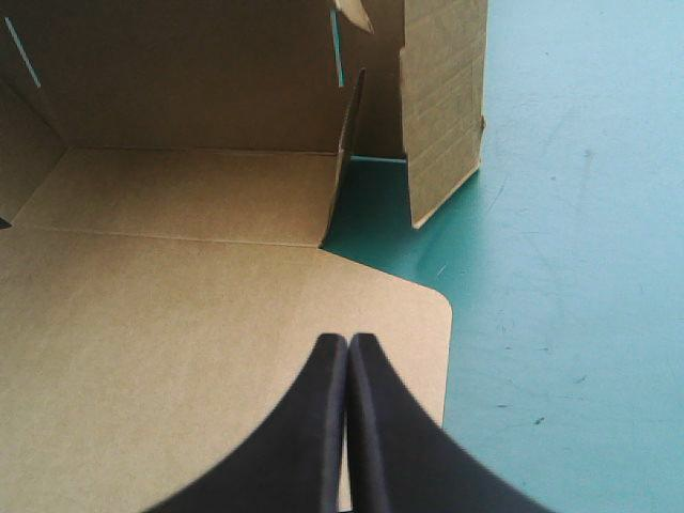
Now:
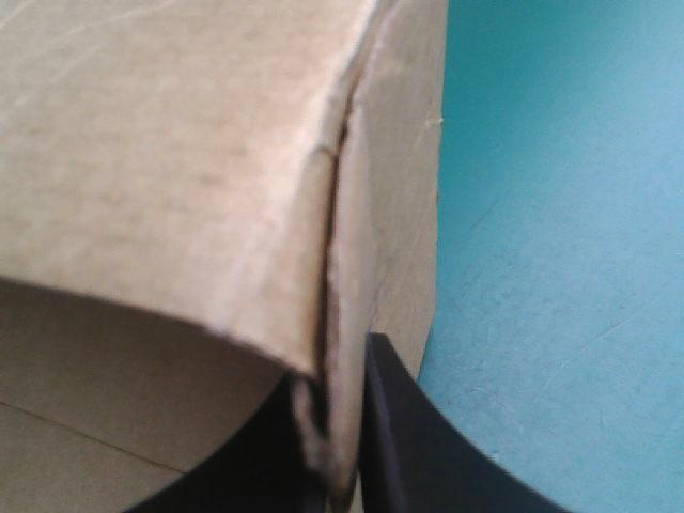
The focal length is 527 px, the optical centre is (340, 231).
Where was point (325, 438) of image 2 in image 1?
on the gripper
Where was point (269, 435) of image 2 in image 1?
on the gripper
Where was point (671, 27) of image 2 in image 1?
out of view
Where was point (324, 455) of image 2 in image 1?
on the gripper
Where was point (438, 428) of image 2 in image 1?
on the gripper
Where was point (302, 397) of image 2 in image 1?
on the gripper
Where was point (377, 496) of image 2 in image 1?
on the gripper
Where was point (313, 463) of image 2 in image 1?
on the gripper
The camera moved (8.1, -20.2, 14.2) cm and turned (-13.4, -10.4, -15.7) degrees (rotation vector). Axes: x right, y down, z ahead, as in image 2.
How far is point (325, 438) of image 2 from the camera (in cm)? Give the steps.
Same point in image 1: it moves with the camera, so can't triangulate
Estimated depth ≈ 7.9 cm
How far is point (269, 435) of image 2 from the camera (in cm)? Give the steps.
Same point in image 1: it moves with the camera, so can't triangulate
Estimated depth ≈ 7.7 cm
